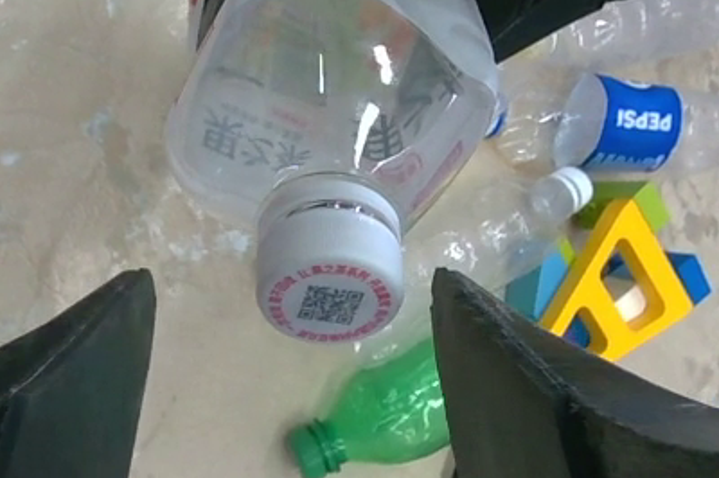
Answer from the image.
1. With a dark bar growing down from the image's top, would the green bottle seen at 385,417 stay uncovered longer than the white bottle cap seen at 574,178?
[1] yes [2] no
1
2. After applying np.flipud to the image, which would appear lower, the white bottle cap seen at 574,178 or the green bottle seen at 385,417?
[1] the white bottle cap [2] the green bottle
1
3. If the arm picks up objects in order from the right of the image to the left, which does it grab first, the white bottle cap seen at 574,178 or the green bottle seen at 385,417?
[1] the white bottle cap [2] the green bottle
1
